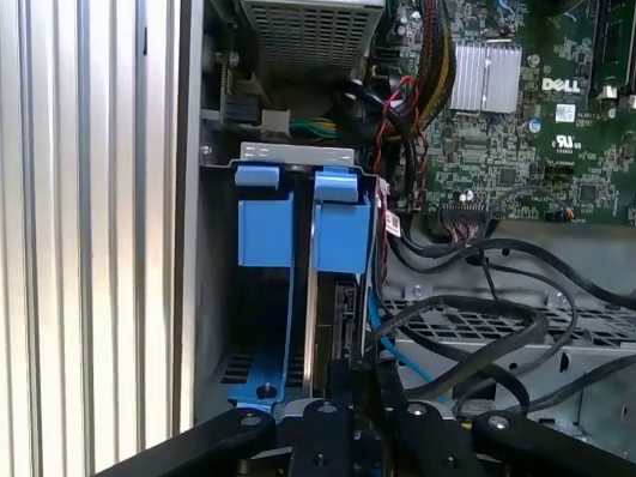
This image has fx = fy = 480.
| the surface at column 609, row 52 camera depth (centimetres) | 30 |
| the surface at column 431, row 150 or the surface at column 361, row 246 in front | surface at column 361, row 246 |
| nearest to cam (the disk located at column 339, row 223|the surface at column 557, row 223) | disk located at column 339, row 223 |
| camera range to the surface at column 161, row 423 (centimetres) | 36 |
